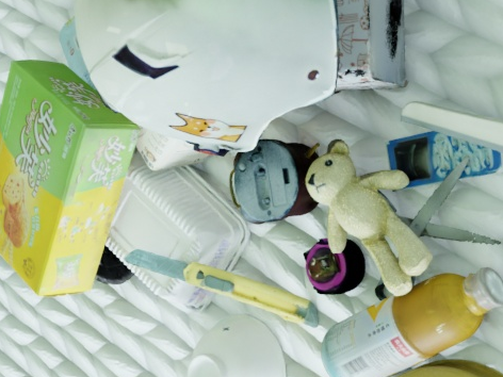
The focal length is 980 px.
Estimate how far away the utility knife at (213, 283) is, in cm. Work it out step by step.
Opposite edges: (131, 251), (319, 317)
Actual size parallel to the image plane ≈ 20.6 cm
Size in the image = √((319 - 131)² + (317 - 251)²) = 199 px
Depth = focal length · actual size / size in the image = 980 · 20.6 / 199 = 101.4 cm
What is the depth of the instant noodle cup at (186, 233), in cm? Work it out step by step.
Opposite edges: (122, 190), (235, 266)
Actual size parallel to the image plane ≈ 14.8 cm
Size in the image = √((235 - 122)² + (266 - 190)²) = 136 px
Depth = focal length · actual size / size in the image = 980 · 14.8 / 136 = 106.6 cm
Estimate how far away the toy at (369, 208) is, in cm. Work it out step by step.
Opposite edges: (307, 169), (431, 259)
Actual size parallel to the image plane ≈ 13.8 cm
Size in the image = √((431 - 307)² + (259 - 169)²) = 153 px
Depth = focal length · actual size / size in the image = 980 · 13.8 / 153 = 88.4 cm
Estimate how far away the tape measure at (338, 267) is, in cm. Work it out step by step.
Opposite edges: (304, 266), (366, 266)
Actual size parallel to the image plane ≈ 6.0 cm
Size in the image = 366 - 304 = 62 px
Depth = focal length · actual size / size in the image = 980 · 6.0 / 62 = 94.8 cm
